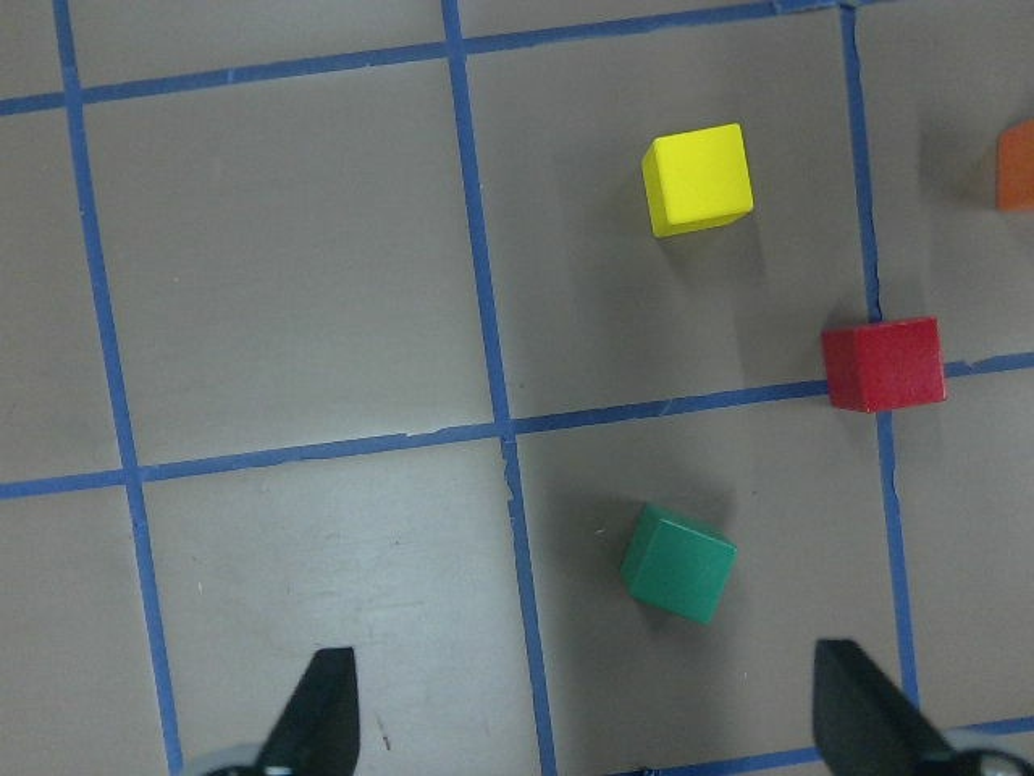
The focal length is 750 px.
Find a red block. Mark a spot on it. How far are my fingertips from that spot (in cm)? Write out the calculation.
Where the fingertips would meet: at (579, 659), depth ≈ 16.0 cm
Red block: at (881, 364), depth ≈ 42.4 cm
Forward = object depth - fingertip depth = 42.4 - 16.0 = 26.4 cm
Right of the fingertips ≈ 19.1 cm
Down from the fingertips ≈ -7.2 cm
Total distance = √(forward² + right² + down²) = √(26.4² + 19.1² + (-7.2)²) = 33.4 cm
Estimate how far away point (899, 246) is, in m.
0.470
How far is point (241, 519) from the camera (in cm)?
47.3
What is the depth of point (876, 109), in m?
0.464
